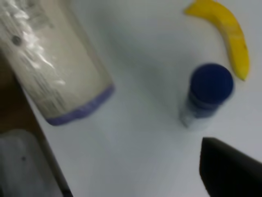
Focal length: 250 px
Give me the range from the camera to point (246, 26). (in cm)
About 48 centimetres.
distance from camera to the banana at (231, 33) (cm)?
The banana at (231, 33) sits about 46 centimetres away.
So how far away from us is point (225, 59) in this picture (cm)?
Roughly 46 centimetres from the viewpoint.
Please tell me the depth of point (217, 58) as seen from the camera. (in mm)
Somewhere near 463 millimetres.
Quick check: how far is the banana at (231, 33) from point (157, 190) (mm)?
Roughly 304 millimetres.
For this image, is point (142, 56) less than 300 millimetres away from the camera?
no
